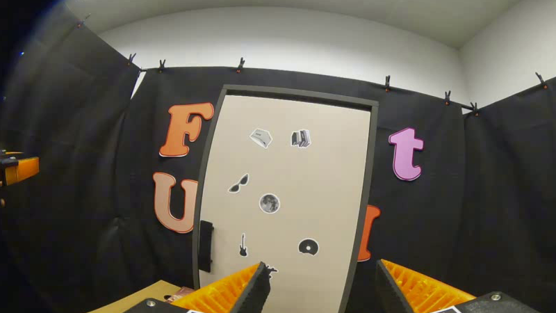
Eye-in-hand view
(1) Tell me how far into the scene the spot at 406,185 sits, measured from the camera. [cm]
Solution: 98.7 cm
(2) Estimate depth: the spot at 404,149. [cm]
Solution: 101.9 cm
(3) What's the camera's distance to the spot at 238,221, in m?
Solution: 0.498 m
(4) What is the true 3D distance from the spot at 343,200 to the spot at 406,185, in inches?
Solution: 28.7 in
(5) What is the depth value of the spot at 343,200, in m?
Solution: 0.466 m
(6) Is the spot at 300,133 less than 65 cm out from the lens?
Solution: Yes
